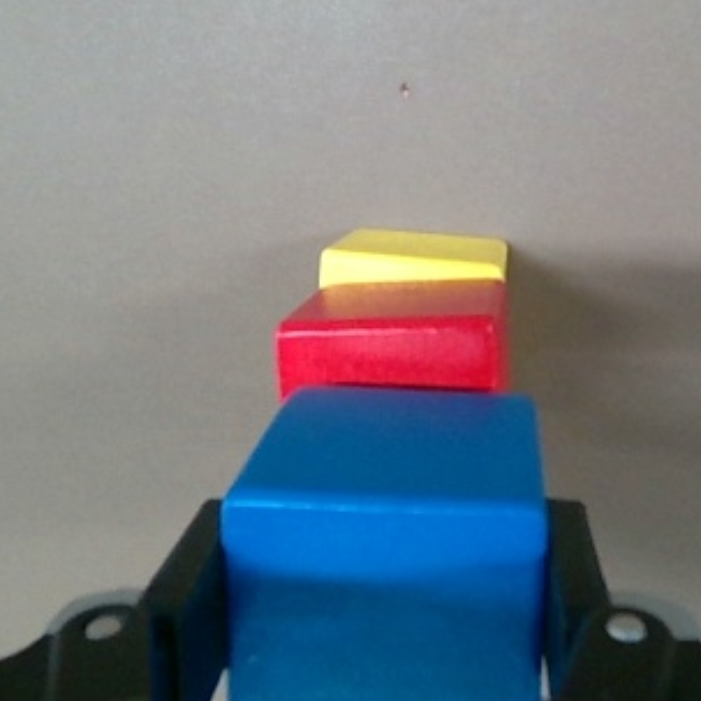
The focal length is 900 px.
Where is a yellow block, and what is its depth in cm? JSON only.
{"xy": [371, 255], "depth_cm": 23.9}
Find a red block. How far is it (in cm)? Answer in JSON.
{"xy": [429, 331], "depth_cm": 18.4}
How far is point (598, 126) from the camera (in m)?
0.278
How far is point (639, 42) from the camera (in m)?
0.274
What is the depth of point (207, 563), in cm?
13.4
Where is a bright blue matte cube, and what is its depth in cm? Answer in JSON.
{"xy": [387, 517], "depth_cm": 13.5}
